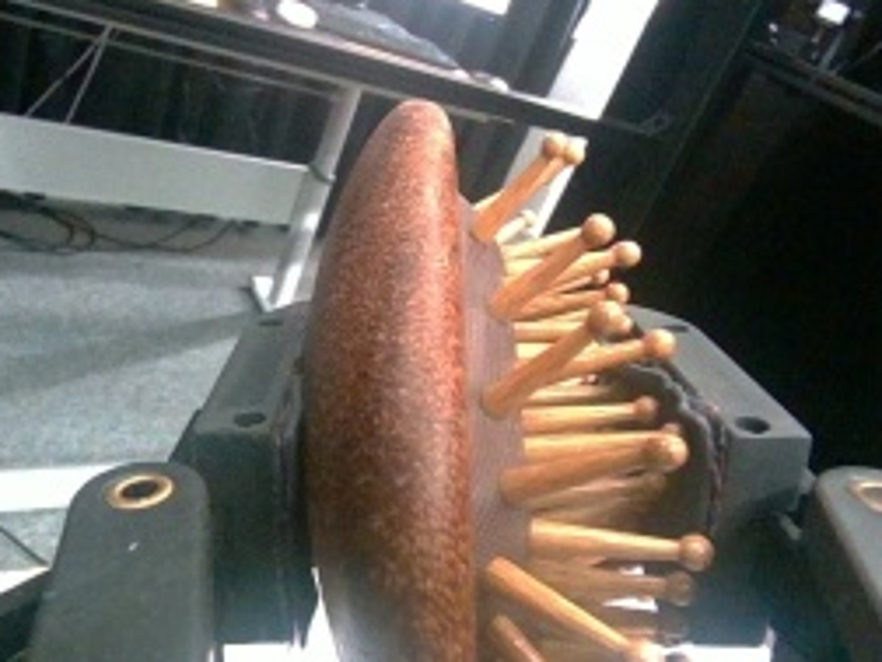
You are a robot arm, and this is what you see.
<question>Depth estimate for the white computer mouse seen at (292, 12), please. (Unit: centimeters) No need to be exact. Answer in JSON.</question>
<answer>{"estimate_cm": 113}</answer>
